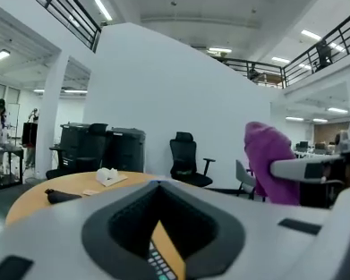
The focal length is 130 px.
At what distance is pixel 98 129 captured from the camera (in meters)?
1.68

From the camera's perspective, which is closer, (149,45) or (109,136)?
(109,136)

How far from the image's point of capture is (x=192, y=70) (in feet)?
8.05

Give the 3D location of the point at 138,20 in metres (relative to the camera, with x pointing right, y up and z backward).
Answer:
(-1.463, 5.007, -4.198)

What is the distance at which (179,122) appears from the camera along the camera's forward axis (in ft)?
8.27

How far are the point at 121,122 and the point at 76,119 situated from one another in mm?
3745

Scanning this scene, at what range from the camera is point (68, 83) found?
12.230 ft

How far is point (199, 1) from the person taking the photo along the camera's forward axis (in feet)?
11.19

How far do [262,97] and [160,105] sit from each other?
7.154ft

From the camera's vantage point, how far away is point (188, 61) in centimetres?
243.4

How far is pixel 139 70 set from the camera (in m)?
2.42

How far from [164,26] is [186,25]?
104.2 centimetres

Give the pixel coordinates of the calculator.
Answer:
(162, 267)

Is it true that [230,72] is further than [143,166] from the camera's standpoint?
Yes

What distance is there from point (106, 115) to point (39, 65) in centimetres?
247.5

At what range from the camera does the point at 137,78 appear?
95.92 inches

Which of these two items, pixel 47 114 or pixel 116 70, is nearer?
pixel 47 114

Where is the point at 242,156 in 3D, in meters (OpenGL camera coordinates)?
(1.343, -0.350, -2.650)
